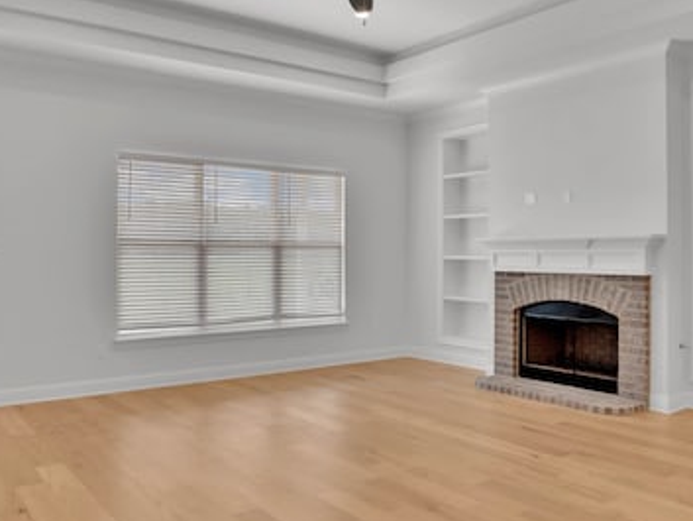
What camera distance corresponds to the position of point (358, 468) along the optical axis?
3829 millimetres

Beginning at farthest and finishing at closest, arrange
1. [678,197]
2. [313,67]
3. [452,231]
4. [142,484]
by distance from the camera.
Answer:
[452,231]
[313,67]
[678,197]
[142,484]

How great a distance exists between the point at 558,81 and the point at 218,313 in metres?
3.75

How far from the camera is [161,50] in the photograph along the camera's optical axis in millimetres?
5361

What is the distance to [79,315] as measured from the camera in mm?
5587

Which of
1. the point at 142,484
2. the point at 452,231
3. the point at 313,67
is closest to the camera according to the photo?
the point at 142,484

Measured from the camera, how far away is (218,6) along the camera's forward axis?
531 cm

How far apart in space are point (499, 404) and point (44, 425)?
3.47 m

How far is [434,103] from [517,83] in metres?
1.14

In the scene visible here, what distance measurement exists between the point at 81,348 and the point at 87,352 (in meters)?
0.06

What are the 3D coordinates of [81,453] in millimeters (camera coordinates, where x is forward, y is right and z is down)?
(4037, -1617, 1170)

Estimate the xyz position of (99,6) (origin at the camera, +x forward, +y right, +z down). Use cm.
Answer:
(499, -189, -194)

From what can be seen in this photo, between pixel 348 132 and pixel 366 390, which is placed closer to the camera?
pixel 366 390

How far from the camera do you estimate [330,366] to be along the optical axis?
7.11m

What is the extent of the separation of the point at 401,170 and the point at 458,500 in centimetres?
498

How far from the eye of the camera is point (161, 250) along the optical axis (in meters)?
6.04

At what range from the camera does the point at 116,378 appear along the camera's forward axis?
18.9ft

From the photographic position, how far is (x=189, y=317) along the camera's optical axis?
20.5ft

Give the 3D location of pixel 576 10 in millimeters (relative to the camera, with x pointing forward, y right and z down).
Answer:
(5076, 1724, -1880)

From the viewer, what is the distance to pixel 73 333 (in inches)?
219

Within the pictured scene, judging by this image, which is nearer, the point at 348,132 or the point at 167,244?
the point at 167,244

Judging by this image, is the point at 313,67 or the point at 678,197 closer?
the point at 678,197

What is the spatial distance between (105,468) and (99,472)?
7 centimetres
